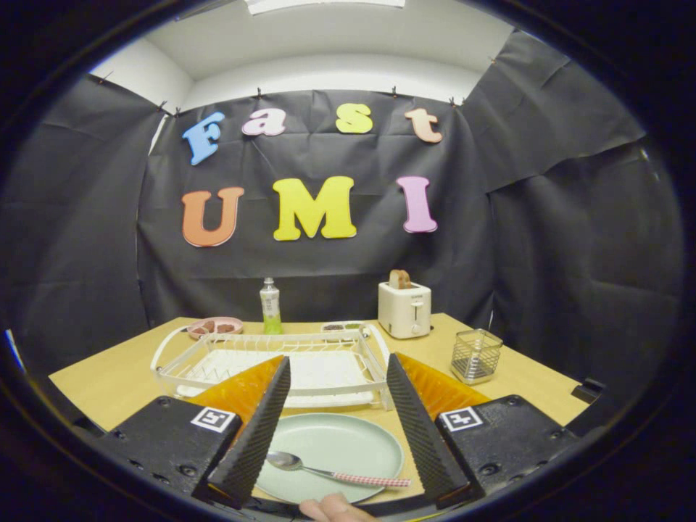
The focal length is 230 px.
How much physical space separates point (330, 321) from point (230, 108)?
55.24 inches

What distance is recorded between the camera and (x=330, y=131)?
977mm

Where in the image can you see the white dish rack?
(321, 371)

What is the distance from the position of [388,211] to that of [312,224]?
34.3 centimetres

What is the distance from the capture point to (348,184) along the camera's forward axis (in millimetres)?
994

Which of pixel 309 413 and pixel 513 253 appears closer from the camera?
pixel 309 413

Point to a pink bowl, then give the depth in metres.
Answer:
(217, 322), 0.743 metres

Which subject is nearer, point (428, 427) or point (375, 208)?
point (428, 427)

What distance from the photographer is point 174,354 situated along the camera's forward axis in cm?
45.0

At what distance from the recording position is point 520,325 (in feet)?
2.672

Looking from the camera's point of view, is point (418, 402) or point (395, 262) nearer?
point (418, 402)

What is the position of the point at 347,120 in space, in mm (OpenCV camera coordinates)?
(3, -822, 984)

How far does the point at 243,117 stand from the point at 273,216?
0.695m

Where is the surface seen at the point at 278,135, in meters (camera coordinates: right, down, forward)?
(-0.330, -0.700, 0.942)

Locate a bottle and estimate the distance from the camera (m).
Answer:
(269,306), 0.690 m

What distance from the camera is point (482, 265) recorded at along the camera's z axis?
3.403ft

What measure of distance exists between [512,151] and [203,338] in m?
1.405

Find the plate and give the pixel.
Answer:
[336,446]

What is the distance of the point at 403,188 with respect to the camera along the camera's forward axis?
101.1cm

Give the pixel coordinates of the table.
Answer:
[104,384]

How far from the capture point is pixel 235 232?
3.037 feet

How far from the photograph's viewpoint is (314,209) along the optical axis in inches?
38.37

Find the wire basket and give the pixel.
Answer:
(475, 354)
